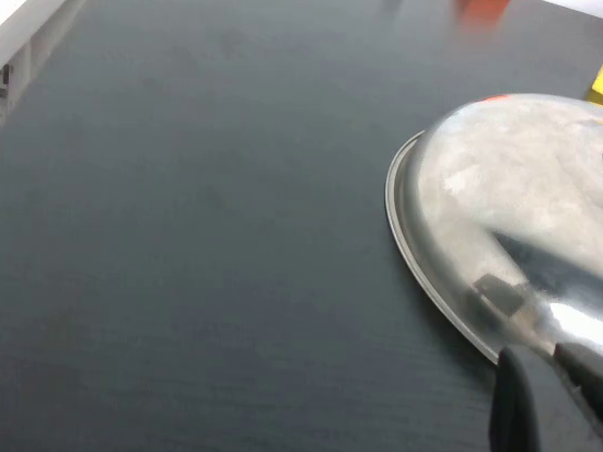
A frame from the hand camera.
(1) How far off is the spot at (422, 425) from whoever took this picture? (Unit: cm) Reply in plain English.
Solution: 22.3 cm from the camera.
(2) For the log: distance between the spot at (357, 449) and the spot at (334, 207)? (Unit: cm) Reply in plain English.
Solution: Around 12.1 cm, point to point.
(3) Using depth, how far is the spot at (422, 425) from the spot at (12, 349)? (Unit: cm) Reply in plain English.
Solution: I'd say 13.4 cm.
(4) Need to know if the spot at (334, 207) is further from the camera than the spot at (357, 449).
Solution: yep
(5) is the spot at (532, 84) more distant from the lens than the spot at (12, 349)
Solution: yep
(6) Work out which of the spot at (164, 57) and the spot at (586, 88) is closer to the camera. Reply in plain English.
Solution: The spot at (164, 57) is nearer.
(7) Measure the spot at (532, 84) to the spot at (586, 88), straight line. (Unit: cm) Reply in plain English.
Solution: It comes to 5.1 cm.
